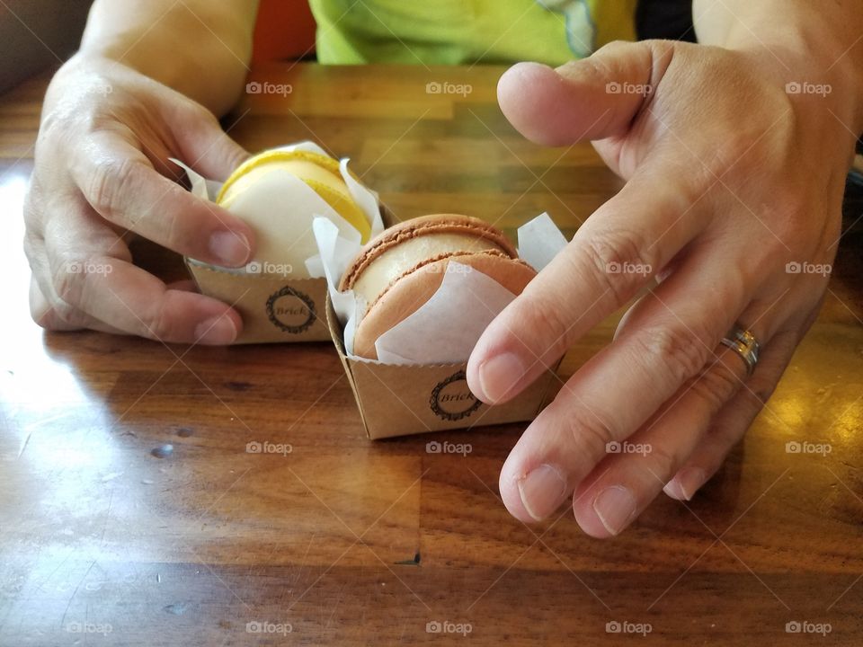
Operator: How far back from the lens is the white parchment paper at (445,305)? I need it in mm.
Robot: It's 301 millimeters away.
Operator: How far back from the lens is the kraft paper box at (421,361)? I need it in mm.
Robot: It's 313 millimeters away.
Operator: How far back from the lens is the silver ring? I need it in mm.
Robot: It's 315 millimeters away.
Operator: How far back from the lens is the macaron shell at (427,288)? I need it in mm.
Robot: It's 306 millimeters away.
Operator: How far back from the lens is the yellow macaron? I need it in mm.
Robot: It's 373 millimeters away.
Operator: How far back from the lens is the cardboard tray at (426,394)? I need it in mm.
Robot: It's 317 millimeters away.
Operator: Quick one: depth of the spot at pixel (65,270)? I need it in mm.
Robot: Close to 356 millimeters.
